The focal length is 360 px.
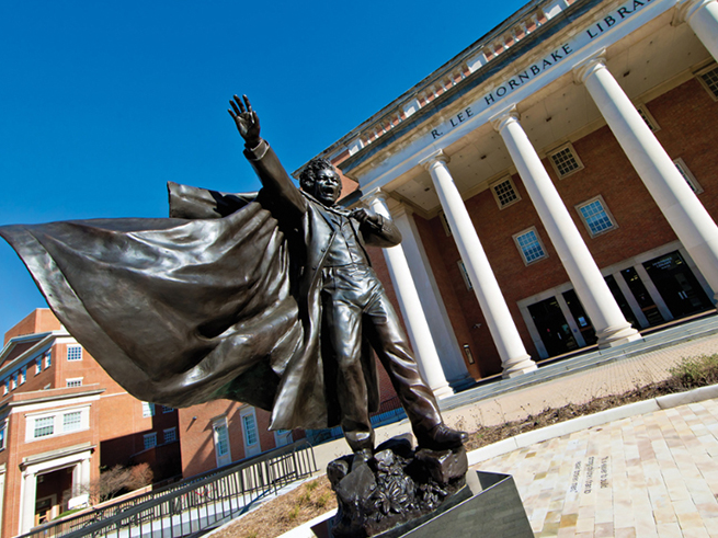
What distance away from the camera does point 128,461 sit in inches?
1328

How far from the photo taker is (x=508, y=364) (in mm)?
13616

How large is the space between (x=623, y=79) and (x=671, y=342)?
1312cm

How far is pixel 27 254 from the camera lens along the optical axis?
1960mm

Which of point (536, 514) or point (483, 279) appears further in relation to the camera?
point (483, 279)

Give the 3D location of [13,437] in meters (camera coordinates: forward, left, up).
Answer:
(27.32, 25.83, -12.62)

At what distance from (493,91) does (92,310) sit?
1729cm

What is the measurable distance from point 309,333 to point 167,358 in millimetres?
1019

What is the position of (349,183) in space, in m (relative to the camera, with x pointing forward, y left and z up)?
(26.39, 0.71, 6.20)

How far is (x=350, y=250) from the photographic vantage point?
337 centimetres

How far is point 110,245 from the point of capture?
7.40ft

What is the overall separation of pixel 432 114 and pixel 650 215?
12.0 m

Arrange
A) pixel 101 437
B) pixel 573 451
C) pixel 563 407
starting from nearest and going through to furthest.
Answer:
pixel 573 451 < pixel 563 407 < pixel 101 437

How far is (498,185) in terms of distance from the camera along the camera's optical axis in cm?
2233

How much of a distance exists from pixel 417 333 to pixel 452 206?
574cm

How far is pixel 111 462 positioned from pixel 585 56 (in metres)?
44.1

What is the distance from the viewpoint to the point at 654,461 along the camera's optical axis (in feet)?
10.6

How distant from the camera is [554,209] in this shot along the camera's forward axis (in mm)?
13439

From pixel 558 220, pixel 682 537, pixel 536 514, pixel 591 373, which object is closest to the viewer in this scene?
pixel 682 537

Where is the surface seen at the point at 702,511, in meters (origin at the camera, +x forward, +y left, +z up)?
(2.26, -2.14, -1.51)

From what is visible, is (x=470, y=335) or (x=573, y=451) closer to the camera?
(x=573, y=451)

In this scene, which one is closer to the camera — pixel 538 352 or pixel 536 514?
pixel 536 514

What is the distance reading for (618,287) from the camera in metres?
18.4
